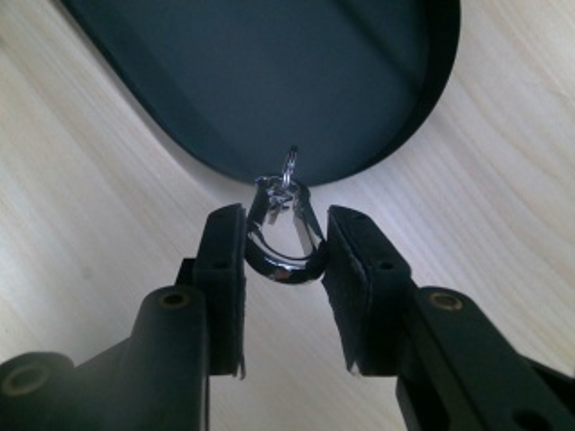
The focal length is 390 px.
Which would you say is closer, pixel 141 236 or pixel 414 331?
pixel 414 331

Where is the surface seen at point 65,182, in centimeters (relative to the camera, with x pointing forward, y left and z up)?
(19.4, 11.6, 1.7)

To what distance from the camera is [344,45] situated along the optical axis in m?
0.207

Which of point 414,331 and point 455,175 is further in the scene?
point 455,175

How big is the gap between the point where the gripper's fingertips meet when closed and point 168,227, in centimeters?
10.6

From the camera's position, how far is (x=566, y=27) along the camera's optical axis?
221mm

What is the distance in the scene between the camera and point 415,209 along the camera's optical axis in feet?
0.704

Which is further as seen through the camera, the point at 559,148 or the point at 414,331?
the point at 559,148

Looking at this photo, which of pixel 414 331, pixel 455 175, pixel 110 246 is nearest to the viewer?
pixel 414 331

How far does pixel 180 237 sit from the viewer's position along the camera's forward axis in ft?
0.658

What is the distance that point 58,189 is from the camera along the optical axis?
0.194m

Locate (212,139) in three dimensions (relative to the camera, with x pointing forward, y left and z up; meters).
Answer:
(0.202, 0.039, 0.040)

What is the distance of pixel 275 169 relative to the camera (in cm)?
20.5

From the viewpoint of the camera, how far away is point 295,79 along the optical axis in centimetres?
20.5

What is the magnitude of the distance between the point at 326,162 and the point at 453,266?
0.088m

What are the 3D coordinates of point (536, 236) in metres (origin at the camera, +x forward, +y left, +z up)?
(0.222, -0.133, -0.011)

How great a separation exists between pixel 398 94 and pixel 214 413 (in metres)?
0.194

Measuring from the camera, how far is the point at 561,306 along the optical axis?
0.733 ft

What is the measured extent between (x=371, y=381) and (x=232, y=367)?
155mm

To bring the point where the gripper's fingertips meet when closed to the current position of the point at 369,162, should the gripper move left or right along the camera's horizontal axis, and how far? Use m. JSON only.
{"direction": "right", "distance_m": 0.043}

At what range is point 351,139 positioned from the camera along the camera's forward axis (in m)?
0.209

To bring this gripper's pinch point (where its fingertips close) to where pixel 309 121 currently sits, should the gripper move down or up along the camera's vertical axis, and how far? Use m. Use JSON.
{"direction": "up", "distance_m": 0.056}

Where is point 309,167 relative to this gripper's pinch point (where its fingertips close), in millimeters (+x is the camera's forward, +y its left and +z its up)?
(94, -13, 31)

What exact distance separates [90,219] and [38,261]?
0.035 metres

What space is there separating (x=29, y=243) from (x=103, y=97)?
8.6 centimetres

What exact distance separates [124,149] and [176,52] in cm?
5.8

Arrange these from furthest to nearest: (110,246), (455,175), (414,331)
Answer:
(455,175) > (110,246) > (414,331)
